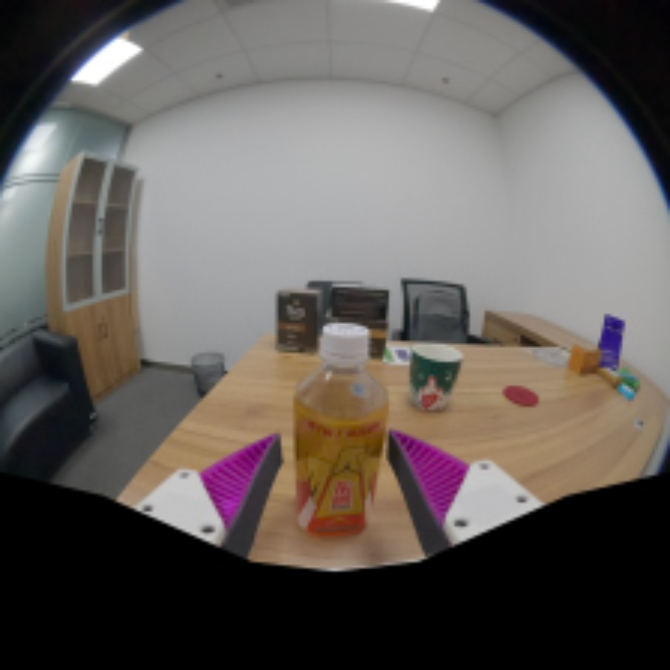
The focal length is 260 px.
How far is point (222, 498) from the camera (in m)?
0.079
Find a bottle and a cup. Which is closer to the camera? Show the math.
Bottle: at (342, 438), depth ≈ 14.7 cm
Cup: at (435, 378), depth ≈ 37.5 cm
Compare the depths: 14.7 < 37.5
Closer: bottle
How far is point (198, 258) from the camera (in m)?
1.716
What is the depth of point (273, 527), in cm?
18.3
